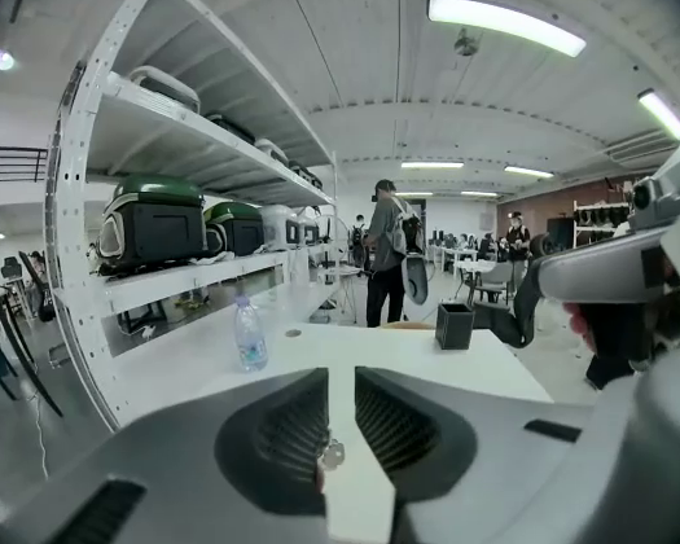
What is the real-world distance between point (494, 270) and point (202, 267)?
290.8 cm

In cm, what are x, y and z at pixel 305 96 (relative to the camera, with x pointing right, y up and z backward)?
(-42.1, 214.6, -190.9)

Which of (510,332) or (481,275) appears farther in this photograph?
(481,275)

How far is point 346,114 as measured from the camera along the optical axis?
232.1 cm

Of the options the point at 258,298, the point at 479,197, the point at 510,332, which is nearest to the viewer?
the point at 510,332

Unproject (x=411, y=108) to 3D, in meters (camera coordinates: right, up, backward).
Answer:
(0.929, 2.146, -2.049)

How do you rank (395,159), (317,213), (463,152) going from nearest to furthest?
(317,213)
(463,152)
(395,159)

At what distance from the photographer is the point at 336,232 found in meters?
2.006

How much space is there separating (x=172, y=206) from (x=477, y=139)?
4246 millimetres

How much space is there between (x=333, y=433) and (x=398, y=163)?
4.808m

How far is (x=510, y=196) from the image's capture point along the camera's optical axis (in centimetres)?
466.1

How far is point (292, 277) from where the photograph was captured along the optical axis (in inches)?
85.33

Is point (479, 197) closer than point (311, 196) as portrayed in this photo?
No

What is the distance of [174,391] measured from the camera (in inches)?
14.50

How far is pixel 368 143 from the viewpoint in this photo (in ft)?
10.512

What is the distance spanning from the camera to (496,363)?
1.374ft

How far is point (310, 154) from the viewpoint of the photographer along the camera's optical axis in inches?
62.26

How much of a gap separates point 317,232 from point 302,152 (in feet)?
2.383

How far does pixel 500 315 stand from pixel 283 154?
186.9 cm

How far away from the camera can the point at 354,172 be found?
174.29 inches

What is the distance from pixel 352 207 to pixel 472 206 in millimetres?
3541

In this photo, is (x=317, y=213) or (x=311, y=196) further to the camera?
(x=317, y=213)

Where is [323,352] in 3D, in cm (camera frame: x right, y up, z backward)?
(-4.9, -23.7, -54.6)
